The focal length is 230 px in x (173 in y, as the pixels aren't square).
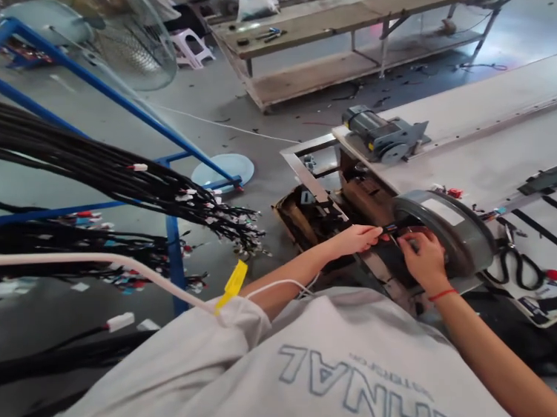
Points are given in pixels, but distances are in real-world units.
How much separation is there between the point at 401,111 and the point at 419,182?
401mm

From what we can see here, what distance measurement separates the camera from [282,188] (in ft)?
6.041

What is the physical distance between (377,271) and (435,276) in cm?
20.9

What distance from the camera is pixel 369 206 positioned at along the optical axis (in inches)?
32.52

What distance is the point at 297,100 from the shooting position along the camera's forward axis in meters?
2.044

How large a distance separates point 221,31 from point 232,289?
6.900 feet

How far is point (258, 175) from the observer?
199.4 centimetres

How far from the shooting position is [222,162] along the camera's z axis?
193.8cm

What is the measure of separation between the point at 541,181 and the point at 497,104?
43.8 cm

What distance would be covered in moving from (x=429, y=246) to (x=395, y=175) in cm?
31.3

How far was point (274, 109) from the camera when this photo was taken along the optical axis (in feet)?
6.864

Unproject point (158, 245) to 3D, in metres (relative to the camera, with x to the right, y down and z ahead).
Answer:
(-0.501, 0.201, 1.193)

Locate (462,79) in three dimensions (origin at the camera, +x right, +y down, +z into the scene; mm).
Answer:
(1846, -1717, 1859)

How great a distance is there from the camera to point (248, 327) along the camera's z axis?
1.147 ft

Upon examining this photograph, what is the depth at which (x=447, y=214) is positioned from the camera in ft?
1.119

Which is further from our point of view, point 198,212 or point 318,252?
point 198,212

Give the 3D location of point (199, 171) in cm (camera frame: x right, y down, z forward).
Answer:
(-62.8, -41.6, 208.0)

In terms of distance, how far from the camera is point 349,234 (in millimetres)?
429

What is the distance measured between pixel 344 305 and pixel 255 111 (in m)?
2.359
